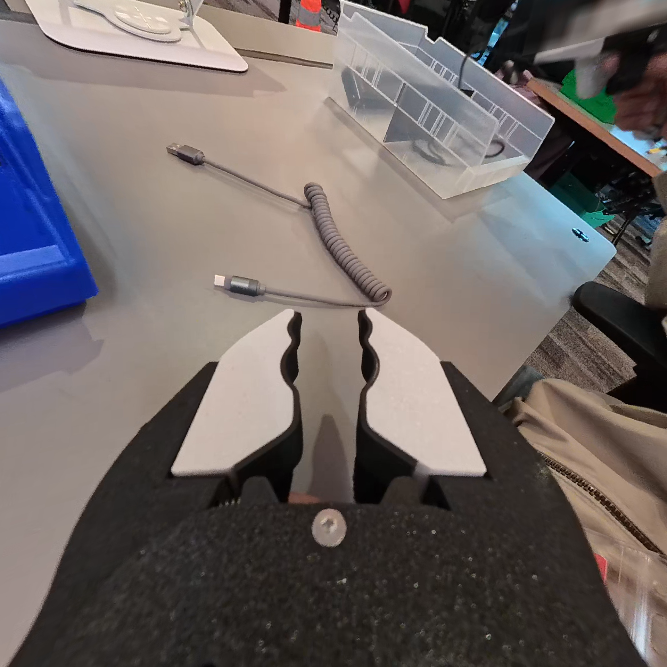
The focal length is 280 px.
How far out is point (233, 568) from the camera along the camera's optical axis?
0.145 feet

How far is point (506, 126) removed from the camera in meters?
0.454

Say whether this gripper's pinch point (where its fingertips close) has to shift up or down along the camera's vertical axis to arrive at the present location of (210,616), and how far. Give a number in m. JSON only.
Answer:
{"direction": "down", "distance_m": 0.050}

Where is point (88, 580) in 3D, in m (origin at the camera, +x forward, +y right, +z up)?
(0.046, -0.040, -0.041)

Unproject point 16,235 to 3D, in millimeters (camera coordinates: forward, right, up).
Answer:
(175, -199, 62)

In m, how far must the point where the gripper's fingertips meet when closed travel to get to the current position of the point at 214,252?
0.131

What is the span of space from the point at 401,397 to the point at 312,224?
0.237 meters

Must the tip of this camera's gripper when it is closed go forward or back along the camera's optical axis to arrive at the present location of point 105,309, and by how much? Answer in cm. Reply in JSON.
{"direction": "forward", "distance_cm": 2.8}

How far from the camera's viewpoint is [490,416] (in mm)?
74

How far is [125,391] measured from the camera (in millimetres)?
153

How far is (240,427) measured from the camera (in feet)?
0.233

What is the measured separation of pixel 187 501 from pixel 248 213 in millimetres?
249

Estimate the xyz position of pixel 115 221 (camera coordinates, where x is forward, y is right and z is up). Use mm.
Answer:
(206, -160, 83)

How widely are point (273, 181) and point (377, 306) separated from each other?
0.572ft

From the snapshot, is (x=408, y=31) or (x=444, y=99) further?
(x=408, y=31)

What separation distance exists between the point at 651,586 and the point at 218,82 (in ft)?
1.998

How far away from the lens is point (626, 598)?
0.160 m

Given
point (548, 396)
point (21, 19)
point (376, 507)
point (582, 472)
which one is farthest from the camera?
point (21, 19)

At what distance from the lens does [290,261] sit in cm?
24.1

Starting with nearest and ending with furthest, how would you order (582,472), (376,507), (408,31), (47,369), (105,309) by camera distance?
(376,507)
(47,369)
(105,309)
(582,472)
(408,31)

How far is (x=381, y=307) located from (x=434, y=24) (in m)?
3.285

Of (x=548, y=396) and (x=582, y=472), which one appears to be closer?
(x=582, y=472)

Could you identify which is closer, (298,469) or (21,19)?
(298,469)

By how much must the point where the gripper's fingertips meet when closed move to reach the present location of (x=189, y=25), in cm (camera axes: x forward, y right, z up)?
(25.8, -20.5, 43.0)

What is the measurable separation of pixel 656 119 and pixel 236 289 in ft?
1.588

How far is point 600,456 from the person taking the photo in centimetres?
23.0

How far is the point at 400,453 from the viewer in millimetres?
65
